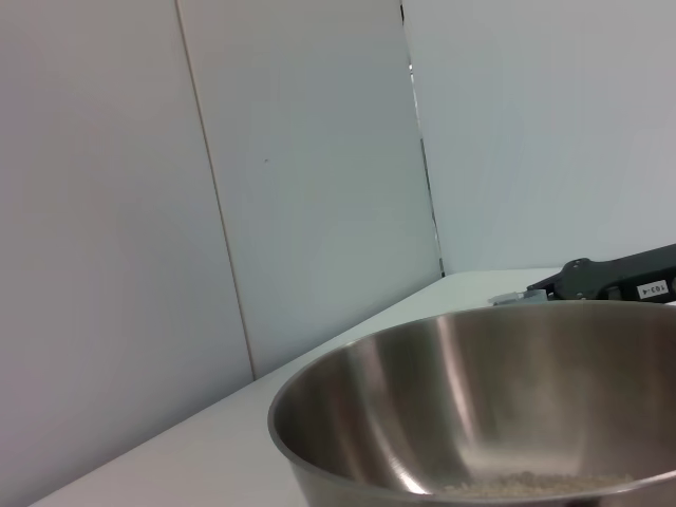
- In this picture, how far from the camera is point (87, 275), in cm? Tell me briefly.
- The depth of point (87, 275) is 50.2 cm.
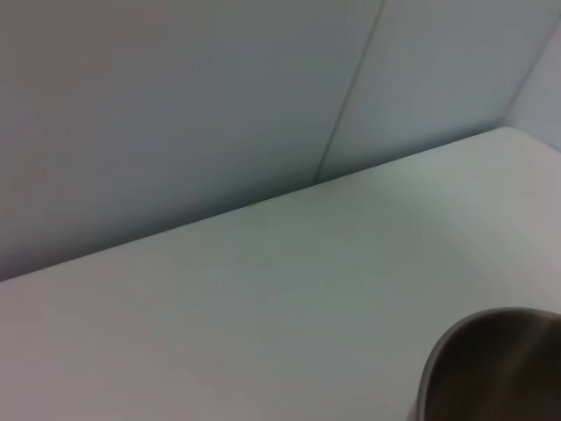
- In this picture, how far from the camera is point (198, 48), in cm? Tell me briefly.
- The depth of point (198, 48) is 32.5 cm.
